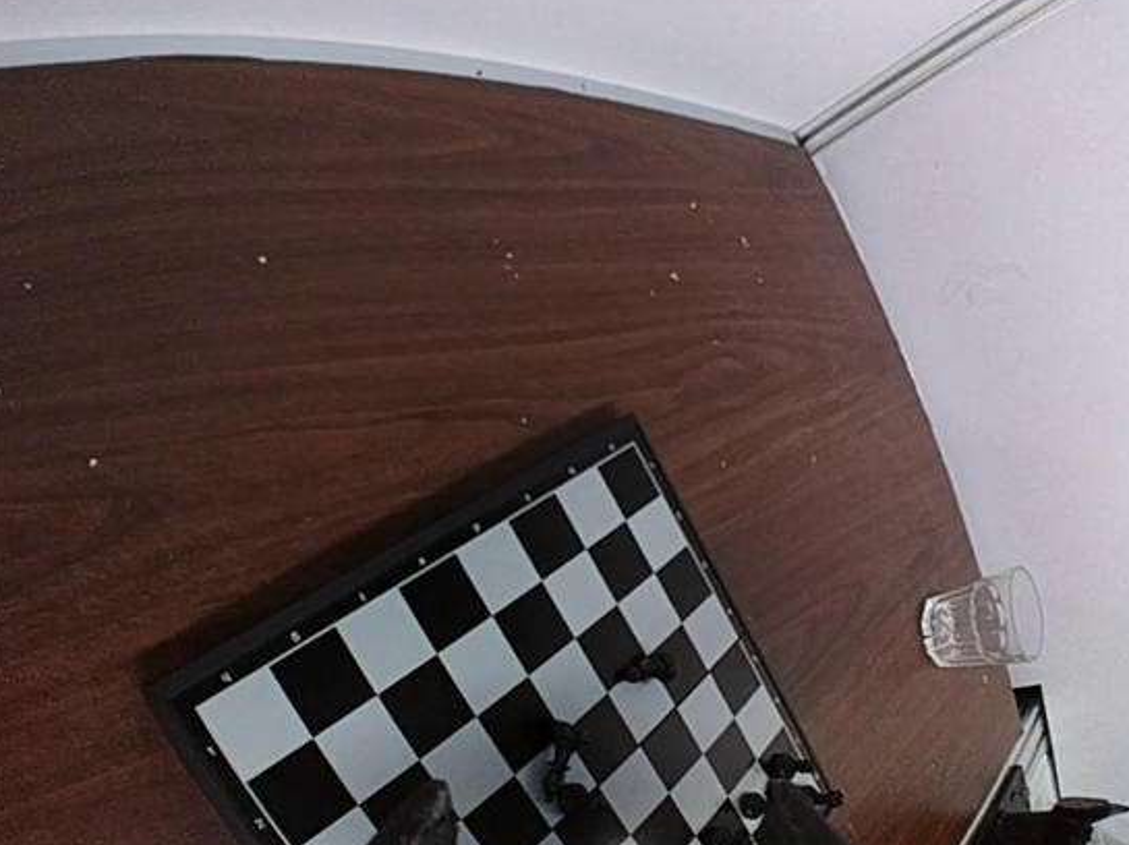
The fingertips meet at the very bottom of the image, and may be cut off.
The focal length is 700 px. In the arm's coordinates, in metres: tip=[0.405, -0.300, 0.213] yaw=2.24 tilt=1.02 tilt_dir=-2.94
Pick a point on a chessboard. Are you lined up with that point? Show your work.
Chessboard: pixel (564, 601)
Spot straight below the gripper: (311, 764)
Offset right in the image ~ 0.110 m
Offset up in the image ~ 0.084 m
Image right, in the arm's axes = (cos(yaw), sin(yaw)) = (cos(2.24), sin(2.24)) = (-0.620, 0.784)
Image up, in the arm's axes = (-sin(yaw), cos(yaw)) = (-0.784, -0.620)
Move = offset right * image right + offset up * image up = 0.110 * (-0.620, 0.784) + 0.084 * (-0.784, -0.620) = (-0.134, 0.034) m
Goal = tip + move = (0.405, -0.300) + (-0.134, 0.034) = (0.271, -0.266) m
Length of the move = sqrt((-0.134)**2 + 0.034**2) = 0.138 m
Lined up (within 0.02 m)? 0.138 >= 0.02, so no
